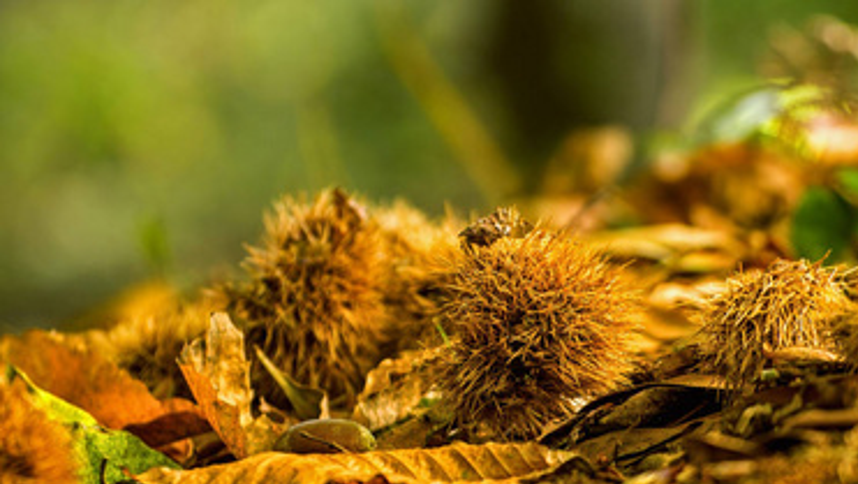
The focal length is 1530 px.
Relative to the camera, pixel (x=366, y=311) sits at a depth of 51.2 centimetres.
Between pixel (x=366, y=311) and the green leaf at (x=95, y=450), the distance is 11.2 centimetres.
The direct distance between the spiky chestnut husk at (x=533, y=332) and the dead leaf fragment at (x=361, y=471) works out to 6.5 centimetres.
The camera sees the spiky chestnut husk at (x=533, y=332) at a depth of 44.1 centimetres.
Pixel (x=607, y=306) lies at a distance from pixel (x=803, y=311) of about 5.8 centimetres.
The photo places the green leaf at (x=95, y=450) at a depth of 43.5 centimetres.
